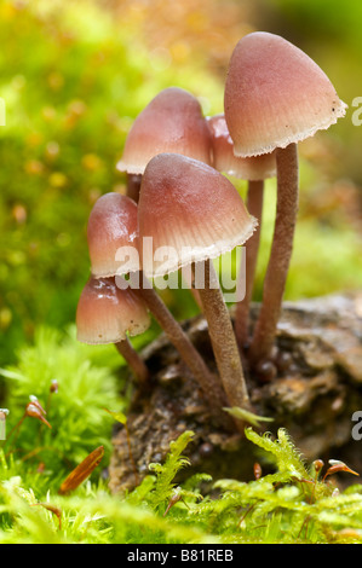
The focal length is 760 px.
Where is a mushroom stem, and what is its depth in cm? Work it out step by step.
Position in the image: (279, 254)
Edges: (259, 360), (293, 143)
Apparent size = sqrt((293 - 259)^2 + (360 - 143)^2) = 220 px
True size ≈ 5.0 cm
Depth = focal length * true size / apparent size = 760 * 5.0 / 220 = 17.3 cm
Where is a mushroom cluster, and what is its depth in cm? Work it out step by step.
Position in the image: (207, 213)
Edges: (142, 383), (273, 35)
Apparent size = sqrt((273 - 142)^2 + (383 - 35)^2) = 372 px
True size ≈ 7.6 cm
Depth = focal length * true size / apparent size = 760 * 7.6 / 372 = 15.5 cm
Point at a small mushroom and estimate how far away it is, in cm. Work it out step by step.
Position in the image: (277, 126)
Edges: (265, 358), (277, 36)
Apparent size = sqrt((277 - 265)^2 + (358 - 36)^2) = 322 px
True size ≈ 6.3 cm
Depth = focal length * true size / apparent size = 760 * 6.3 / 322 = 14.9 cm
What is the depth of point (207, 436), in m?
0.176
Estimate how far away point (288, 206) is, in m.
0.165
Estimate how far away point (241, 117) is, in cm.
14.9
